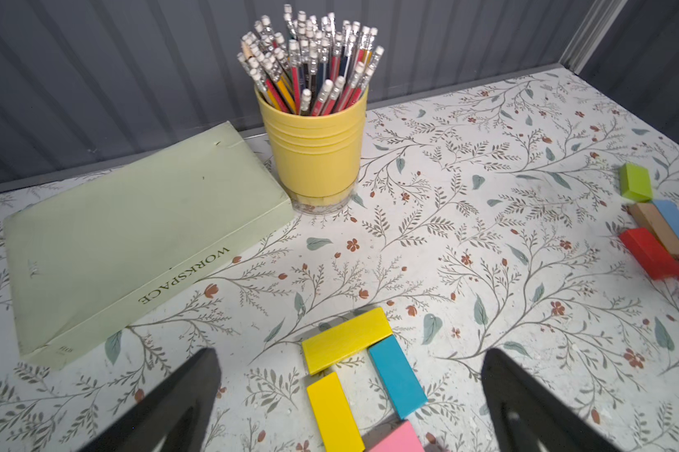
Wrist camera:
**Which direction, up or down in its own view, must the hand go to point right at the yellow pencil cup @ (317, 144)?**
up

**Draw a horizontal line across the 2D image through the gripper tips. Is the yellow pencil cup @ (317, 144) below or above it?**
above

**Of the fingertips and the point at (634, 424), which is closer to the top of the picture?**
the fingertips

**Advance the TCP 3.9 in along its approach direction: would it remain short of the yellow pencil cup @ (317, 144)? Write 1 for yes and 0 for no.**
1

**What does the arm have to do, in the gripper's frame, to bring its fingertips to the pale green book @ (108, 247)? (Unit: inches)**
10.2 in to the left; 3.4 in down; 7.2 in forward

